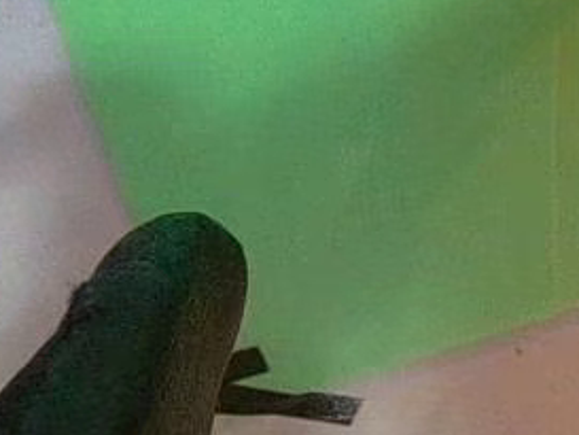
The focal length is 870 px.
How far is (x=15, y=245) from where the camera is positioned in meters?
0.274

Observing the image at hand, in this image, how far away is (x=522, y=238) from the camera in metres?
0.314

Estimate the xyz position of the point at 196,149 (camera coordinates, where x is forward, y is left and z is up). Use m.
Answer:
(0.266, 0.028, 0.021)

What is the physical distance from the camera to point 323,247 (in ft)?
0.975

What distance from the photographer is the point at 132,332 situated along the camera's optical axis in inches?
2.92

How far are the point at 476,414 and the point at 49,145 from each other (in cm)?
21.3

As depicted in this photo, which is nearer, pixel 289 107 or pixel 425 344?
pixel 289 107

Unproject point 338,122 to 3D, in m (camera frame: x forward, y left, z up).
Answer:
(0.271, -0.015, 0.030)

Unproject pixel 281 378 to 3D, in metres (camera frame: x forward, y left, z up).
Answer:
(0.329, 0.003, -0.061)

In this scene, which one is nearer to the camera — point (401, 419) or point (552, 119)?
point (552, 119)

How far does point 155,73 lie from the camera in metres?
0.250

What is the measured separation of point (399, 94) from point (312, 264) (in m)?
0.069

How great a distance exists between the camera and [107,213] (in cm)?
27.4

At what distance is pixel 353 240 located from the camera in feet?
0.978

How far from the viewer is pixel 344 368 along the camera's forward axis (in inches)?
13.10

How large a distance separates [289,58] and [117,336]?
190 millimetres

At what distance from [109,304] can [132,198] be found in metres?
0.196

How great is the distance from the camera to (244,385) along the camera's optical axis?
32.6 centimetres

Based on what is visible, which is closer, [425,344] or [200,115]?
[200,115]

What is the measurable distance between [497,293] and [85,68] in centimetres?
17.5
